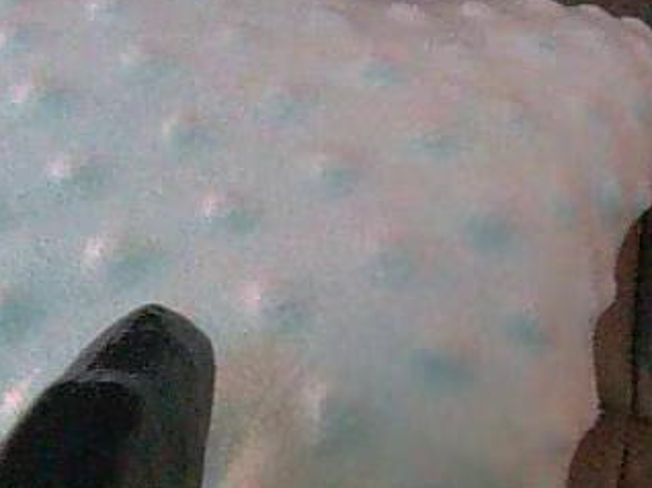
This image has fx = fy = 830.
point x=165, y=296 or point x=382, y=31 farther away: point x=382, y=31
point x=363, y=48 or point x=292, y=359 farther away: point x=363, y=48
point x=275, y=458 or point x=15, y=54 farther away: point x=15, y=54
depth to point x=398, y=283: 13.3 centimetres
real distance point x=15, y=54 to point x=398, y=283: 9.8 centimetres
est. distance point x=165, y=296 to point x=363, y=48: 8.4 centimetres
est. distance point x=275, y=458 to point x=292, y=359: 1.5 centimetres
